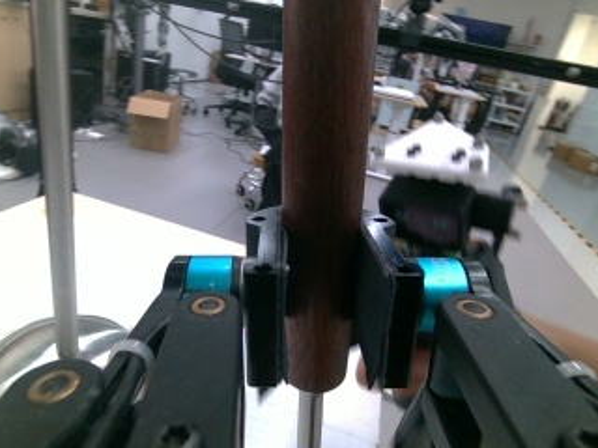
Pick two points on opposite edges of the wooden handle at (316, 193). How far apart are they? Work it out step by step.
True size ≈ 1.6 cm
Edge pixels: (283, 191), (361, 197)
Size in the image = √((361 - 283)² + (197 - 191)²) = 78 px
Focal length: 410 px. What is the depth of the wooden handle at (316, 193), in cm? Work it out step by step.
Distance from the camera = focal length × true size / size in the image = 410 × 1.6 / 78 = 8.4 cm
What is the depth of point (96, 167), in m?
2.58
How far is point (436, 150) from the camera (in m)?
0.18
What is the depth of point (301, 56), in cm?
7.0
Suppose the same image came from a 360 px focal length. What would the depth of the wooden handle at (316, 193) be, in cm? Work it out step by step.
Distance from the camera = focal length × true size / size in the image = 360 × 1.6 / 78 = 7.4 cm
